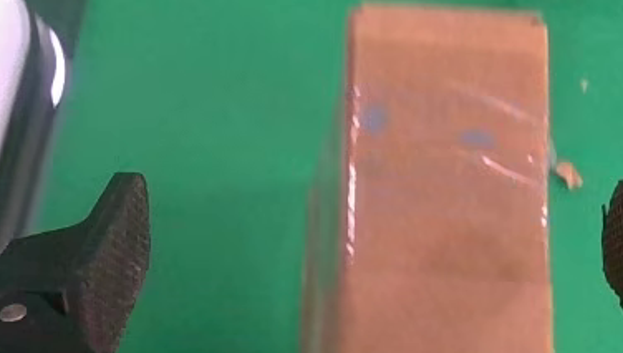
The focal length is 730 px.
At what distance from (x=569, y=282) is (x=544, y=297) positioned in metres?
0.249

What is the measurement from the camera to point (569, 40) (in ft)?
1.469

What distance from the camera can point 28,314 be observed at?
0.338 ft

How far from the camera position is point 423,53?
199 mm

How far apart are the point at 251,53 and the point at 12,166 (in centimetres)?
16.1

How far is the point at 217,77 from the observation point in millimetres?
451

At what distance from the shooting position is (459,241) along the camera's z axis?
18.8cm

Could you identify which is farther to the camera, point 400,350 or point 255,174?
point 255,174

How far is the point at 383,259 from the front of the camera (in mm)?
186

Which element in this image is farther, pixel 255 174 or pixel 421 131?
pixel 255 174

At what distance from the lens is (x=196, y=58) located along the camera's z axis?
454 mm

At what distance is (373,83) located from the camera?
19.7 cm

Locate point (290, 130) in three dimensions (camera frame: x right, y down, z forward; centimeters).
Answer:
(-1.2, -2.8, 44.2)

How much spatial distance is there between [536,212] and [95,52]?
0.344m

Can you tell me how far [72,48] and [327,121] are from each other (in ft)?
0.555

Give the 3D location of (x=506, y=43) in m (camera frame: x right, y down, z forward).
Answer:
(0.055, -0.037, 0.201)

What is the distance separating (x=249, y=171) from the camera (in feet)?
1.437

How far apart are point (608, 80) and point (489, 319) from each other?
30.9 centimetres

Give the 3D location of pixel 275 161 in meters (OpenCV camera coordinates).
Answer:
(-0.021, -0.009, 0.438)

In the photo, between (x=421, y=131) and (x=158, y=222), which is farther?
(x=158, y=222)
